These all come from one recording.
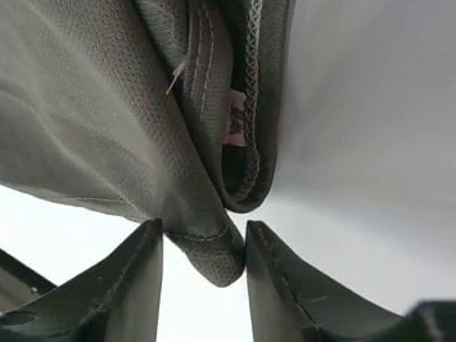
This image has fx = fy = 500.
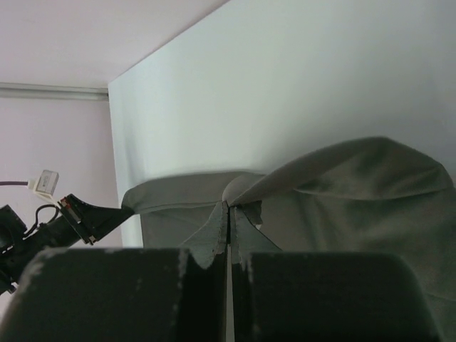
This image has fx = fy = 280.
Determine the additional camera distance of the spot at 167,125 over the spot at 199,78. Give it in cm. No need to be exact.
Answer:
About 10 cm further away.
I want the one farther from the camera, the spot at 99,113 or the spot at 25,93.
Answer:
The spot at 99,113, by depth.
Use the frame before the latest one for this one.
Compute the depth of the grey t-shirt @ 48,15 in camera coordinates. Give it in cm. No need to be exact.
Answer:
It's roughly 13 cm from the lens.
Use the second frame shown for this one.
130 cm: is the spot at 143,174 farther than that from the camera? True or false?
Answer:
False.
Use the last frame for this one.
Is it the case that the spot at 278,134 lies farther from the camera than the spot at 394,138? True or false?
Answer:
True.
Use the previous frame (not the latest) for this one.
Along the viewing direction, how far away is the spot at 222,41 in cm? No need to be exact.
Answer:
13 cm from the camera.
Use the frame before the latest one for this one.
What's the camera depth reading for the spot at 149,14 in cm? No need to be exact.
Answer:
Close to 12 cm.
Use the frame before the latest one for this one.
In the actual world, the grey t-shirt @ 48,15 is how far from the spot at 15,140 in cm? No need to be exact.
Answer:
Roughly 8 cm.
